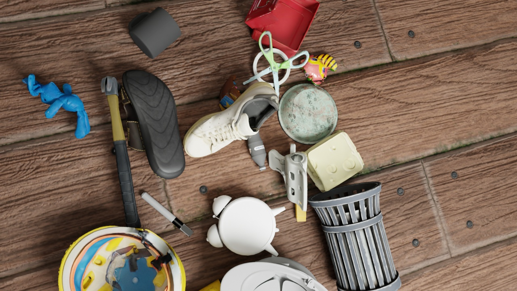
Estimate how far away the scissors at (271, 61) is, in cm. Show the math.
Edges: (264, 31), (244, 84)
True size across the view ≈ 13.4 cm
Size in the image = √((264 − 244)² + (84 − 31)²) = 57 px
Focal length ≈ 370 px
Distance = focal length × true size ÷ size in the image = 370 × 13.4 ÷ 57 = 87.0 cm
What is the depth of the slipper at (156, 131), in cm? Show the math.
Edges: (142, 70), (161, 178)
True size across the view ≈ 24.1 cm
Size in the image = √((161 − 142)² + (178 − 70)²) = 110 px
Distance = focal length × true size ÷ size in the image = 370 × 24.1 ÷ 110 = 81.1 cm
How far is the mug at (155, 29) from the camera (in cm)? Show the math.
Edges: (136, 45), (171, 15)
True size across the view ≈ 10.4 cm
Size in the image = √((171 − 136)² + (45 − 15)²) = 46 px
Distance = focal length × true size ÷ size in the image = 370 × 10.4 ÷ 46 = 83.7 cm
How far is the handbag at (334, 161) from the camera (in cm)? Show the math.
Edges: (309, 175), (355, 146)
True size across the view ≈ 13.0 cm
Size in the image = √((355 − 309)² + (175 − 146)²) = 54 px
Distance = focal length × true size ÷ size in the image = 370 × 13.0 ÷ 54 = 89.1 cm
